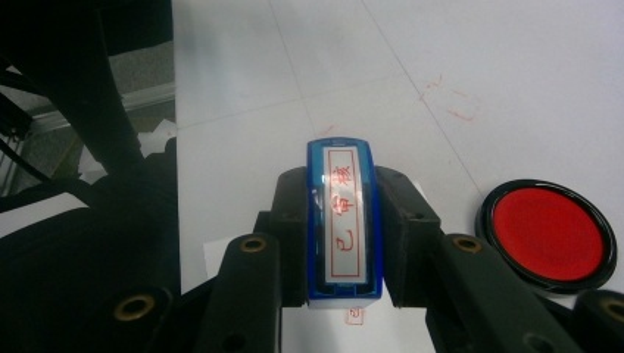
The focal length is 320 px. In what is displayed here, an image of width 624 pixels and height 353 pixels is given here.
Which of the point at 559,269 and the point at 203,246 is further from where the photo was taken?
the point at 203,246

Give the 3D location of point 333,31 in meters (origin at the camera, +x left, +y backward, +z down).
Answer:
(-0.021, -0.311, -0.141)

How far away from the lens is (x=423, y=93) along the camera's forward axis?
0.260 m

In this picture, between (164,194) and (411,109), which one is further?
(164,194)

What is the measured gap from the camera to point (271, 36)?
31.5 cm

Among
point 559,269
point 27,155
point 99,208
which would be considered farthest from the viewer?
point 27,155

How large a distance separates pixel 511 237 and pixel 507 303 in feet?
0.505

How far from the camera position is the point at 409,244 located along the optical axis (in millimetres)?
72

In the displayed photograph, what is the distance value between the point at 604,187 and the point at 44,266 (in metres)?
0.362

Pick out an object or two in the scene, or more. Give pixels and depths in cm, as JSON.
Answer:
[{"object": "blue stamp", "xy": [343, 221], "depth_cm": 8.1}]

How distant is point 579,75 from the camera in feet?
0.841

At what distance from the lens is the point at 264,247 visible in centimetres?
6.6

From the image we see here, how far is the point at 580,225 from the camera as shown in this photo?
180mm

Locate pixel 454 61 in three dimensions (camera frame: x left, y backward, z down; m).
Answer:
(-0.124, -0.277, -0.100)

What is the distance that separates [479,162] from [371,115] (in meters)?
0.085

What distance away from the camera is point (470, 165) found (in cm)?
22.2

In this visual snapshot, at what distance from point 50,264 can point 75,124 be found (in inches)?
10.07

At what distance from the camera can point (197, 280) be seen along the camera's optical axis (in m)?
0.196
